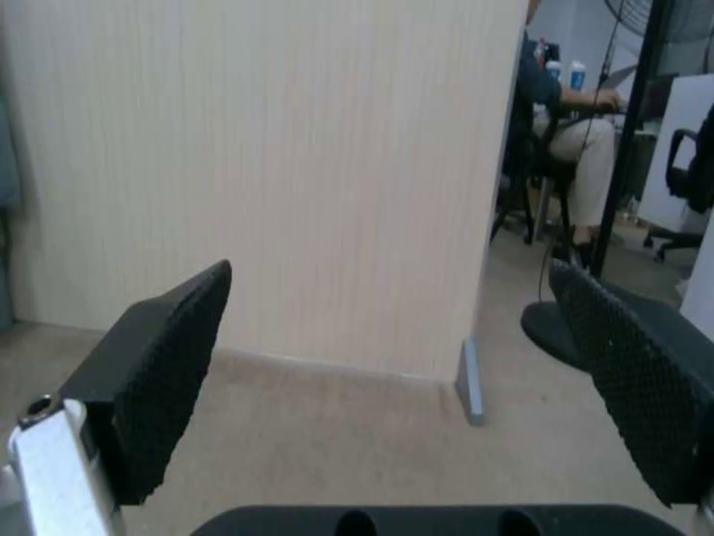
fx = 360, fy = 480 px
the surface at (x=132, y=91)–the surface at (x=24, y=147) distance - 30.8 cm
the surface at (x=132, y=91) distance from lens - 80.3 cm
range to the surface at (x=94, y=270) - 94.4 cm
